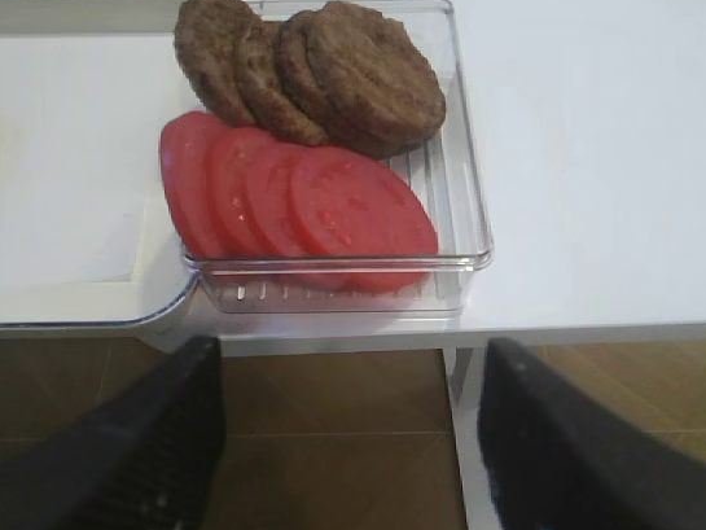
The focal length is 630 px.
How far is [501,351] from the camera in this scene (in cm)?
11.0

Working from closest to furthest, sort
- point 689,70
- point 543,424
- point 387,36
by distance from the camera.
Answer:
point 543,424
point 387,36
point 689,70

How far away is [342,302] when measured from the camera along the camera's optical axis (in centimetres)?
29.7

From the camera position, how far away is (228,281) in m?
0.27

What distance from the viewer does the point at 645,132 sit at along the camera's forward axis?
37.5 centimetres

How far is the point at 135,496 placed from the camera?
0.268 ft

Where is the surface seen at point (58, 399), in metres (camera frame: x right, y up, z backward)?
(-0.529, -0.242, -1.153)

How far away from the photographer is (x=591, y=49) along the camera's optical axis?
41.9 centimetres

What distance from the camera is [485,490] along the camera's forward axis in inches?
41.02

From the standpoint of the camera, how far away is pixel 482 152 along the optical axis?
1.202ft

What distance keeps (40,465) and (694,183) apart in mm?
365

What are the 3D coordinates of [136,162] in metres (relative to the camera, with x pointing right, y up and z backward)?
(-0.123, 0.058, -0.361)

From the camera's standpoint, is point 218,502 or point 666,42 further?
point 218,502

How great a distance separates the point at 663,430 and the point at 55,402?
3.516 feet

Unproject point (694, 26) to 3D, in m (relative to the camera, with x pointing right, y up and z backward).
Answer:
(0.235, 0.164, -0.434)

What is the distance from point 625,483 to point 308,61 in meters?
0.28

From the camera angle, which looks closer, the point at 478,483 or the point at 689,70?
the point at 689,70

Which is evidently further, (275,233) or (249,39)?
(249,39)

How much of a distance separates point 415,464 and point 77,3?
88.9cm

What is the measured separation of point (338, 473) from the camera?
3.544 ft

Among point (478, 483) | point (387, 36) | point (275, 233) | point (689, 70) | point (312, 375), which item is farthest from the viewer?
point (312, 375)

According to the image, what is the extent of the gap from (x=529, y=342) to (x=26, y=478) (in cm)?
26.8

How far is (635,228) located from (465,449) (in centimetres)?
81.9
